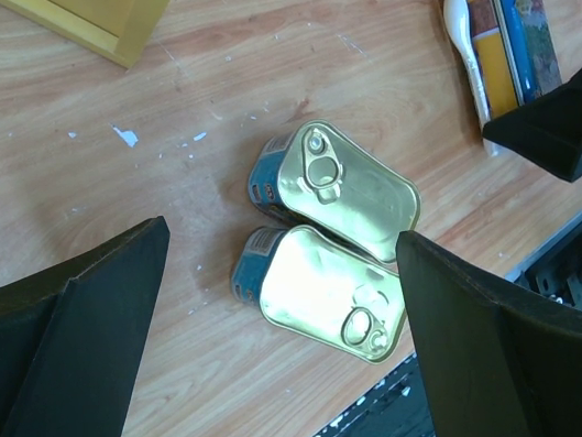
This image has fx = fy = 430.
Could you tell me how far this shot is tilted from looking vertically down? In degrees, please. Approx. 29 degrees
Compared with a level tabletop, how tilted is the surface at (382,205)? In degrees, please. Approx. 2 degrees
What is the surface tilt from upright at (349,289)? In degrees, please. Approx. 89 degrees
